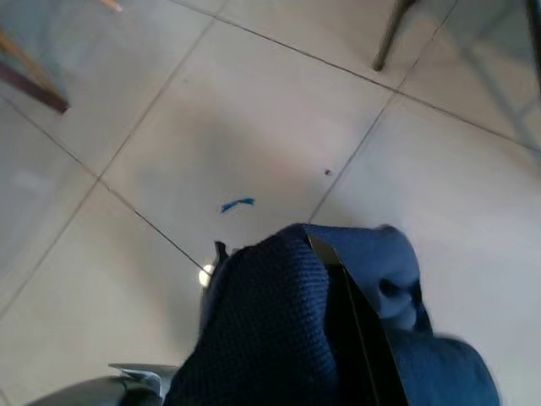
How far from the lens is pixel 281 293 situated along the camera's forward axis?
8.1 cm

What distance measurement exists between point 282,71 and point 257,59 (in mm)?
91

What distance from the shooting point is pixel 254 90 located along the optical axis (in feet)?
3.024

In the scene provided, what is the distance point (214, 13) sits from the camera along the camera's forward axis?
3.431 feet

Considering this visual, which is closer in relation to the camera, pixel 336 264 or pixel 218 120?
pixel 336 264

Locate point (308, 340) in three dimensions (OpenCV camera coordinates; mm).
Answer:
(8, 30, 73)

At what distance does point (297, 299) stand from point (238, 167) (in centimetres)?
80.8

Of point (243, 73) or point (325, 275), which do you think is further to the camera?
point (243, 73)

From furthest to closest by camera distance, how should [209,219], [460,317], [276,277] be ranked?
[209,219], [460,317], [276,277]

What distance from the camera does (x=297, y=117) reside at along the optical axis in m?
0.863

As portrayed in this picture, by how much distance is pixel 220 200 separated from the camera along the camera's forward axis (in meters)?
0.864

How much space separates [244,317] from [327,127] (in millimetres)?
787

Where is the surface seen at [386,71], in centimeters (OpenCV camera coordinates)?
(27.9, -30.8, 82.4)

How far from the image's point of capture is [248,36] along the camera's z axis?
981 mm

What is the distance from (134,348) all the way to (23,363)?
342 millimetres

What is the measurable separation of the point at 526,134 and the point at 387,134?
26.2 centimetres

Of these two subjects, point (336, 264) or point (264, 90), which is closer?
point (336, 264)

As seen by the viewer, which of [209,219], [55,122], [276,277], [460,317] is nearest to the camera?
[276,277]

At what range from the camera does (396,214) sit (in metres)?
0.715

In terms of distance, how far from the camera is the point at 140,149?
3.234 ft

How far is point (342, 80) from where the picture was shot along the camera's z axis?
85.3 centimetres

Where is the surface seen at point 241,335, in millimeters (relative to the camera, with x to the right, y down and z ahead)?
(-7, 32, 79)

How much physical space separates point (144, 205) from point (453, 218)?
2.450ft
